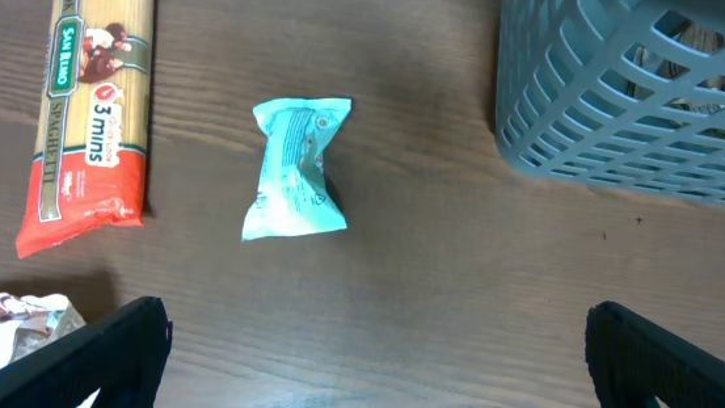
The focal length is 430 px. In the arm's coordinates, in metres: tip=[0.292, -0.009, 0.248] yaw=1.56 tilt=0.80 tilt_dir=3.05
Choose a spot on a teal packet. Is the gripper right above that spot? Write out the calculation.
Teal packet: at (293, 210)
Going straight down, the gripper lands at: (349, 323)
Error right in the picture ≈ -0.047 m
Error up in the picture ≈ 0.080 m
Picture right, in the arm's axes = (cos(yaw), sin(yaw)) = (cos(1.56), sin(1.56)) = (0.011, 1.000)
Picture up, in the arm's axes = (-sin(yaw), cos(yaw)) = (-1.000, 0.011)
Move = error right × picture right + error up × picture up = -0.047 × (0.011, 1.000) + 0.080 × (-1.000, 0.011) = (-0.081, -0.046) m
Target = tip + move = (0.292, -0.009) + (-0.081, -0.046) = (0.211, -0.055) m
Distance to move = √((-0.081)² + (-0.046)²) = 0.093 m
Lined up (within 0.02 m)? 0.093 ≥ 0.02, so no
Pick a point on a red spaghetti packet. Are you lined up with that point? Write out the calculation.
Red spaghetti packet: at (89, 159)
Going straight down, the gripper lands at: (349, 323)
Error right in the picture ≈ -0.209 m
Error up in the picture ≈ 0.118 m
Picture right, in the arm's axes = (cos(yaw), sin(yaw)) = (cos(1.56), sin(1.56)) = (0.011, 1.000)
Picture up, in the arm's axes = (-sin(yaw), cos(yaw)) = (-1.000, 0.011)
Move = error right × picture right + error up × picture up = -0.209 × (0.011, 1.000) + 0.118 × (-1.000, 0.011) = (-0.120, -0.208) m
Target = tip + move = (0.292, -0.009) + (-0.120, -0.208) = (0.172, -0.217) m
Distance to move = √((-0.120)² + (-0.208)²) = 0.240 m
Lined up (within 0.02 m)? 0.240 ≥ 0.02, so no
